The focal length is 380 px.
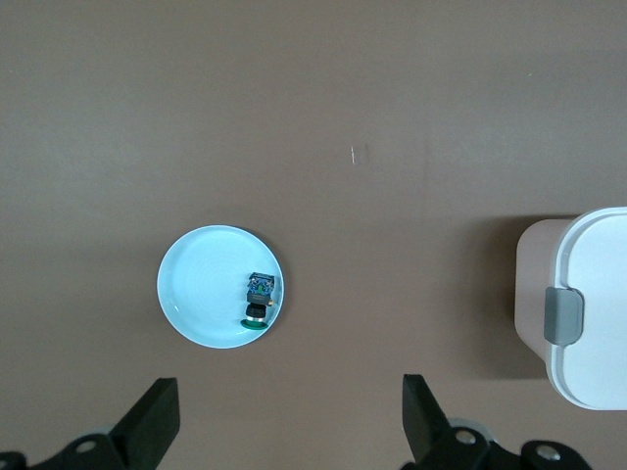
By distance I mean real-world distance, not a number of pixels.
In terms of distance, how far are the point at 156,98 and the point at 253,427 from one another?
51.8 cm

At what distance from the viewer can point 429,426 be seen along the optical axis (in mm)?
114

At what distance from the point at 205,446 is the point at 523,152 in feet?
2.18

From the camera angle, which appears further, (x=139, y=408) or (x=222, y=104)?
(x=222, y=104)

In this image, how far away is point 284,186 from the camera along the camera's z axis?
55.0 cm

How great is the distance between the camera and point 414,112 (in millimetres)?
536

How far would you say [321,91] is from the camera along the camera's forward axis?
0.53 m

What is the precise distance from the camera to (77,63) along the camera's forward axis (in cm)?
52.8

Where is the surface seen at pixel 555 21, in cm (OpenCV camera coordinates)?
(33.1, -30.2, 52.0)

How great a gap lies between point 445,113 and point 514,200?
0.16 metres

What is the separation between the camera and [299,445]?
0.60 m

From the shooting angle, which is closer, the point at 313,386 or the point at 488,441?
the point at 488,441

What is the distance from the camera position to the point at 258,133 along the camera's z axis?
540 mm

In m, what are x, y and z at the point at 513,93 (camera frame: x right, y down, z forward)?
(0.279, -0.206, 0.533)

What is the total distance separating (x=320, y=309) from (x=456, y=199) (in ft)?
0.84

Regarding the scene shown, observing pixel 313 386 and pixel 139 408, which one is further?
pixel 313 386

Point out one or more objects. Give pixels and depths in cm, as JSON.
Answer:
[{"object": "blue plate", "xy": [201, 295], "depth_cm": 56.9}]

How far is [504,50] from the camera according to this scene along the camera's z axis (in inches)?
20.68
